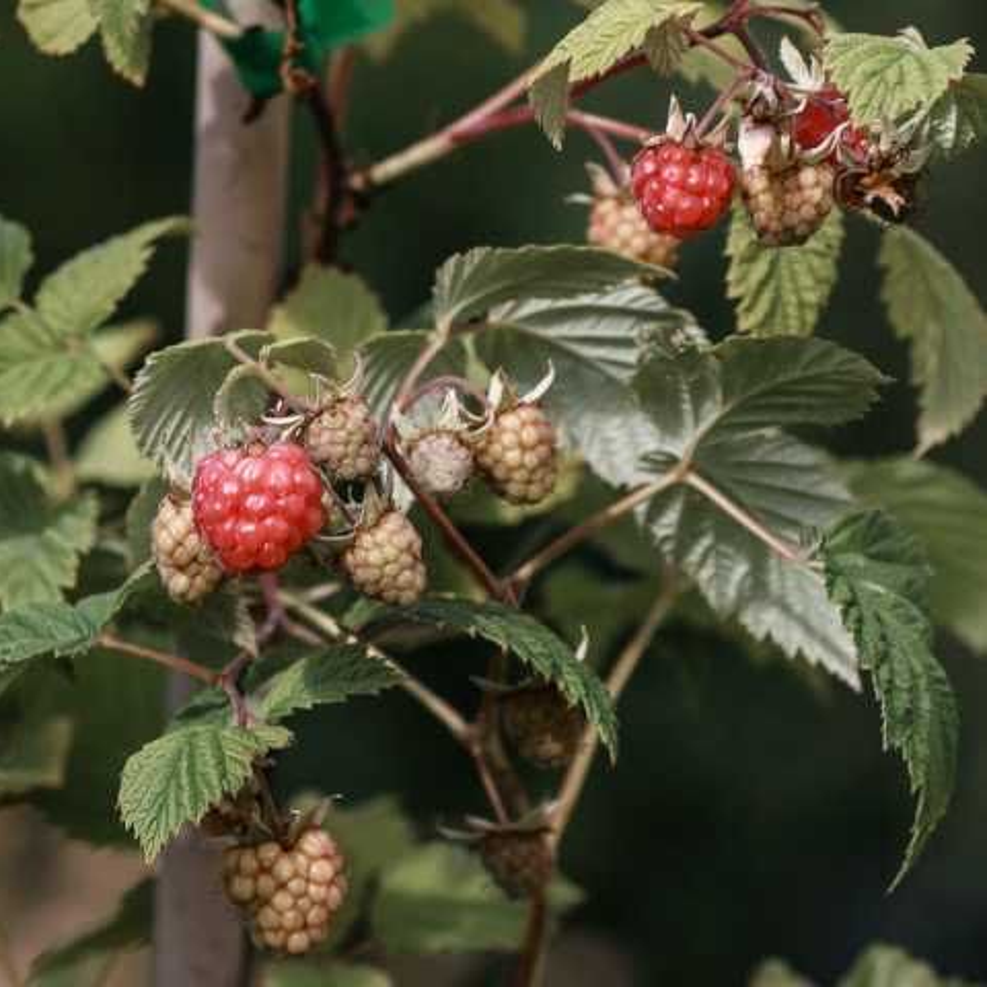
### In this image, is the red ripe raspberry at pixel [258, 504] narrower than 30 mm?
Yep.

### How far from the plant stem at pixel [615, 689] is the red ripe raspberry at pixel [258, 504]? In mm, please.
137 mm.

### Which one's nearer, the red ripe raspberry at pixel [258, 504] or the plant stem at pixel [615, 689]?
The red ripe raspberry.

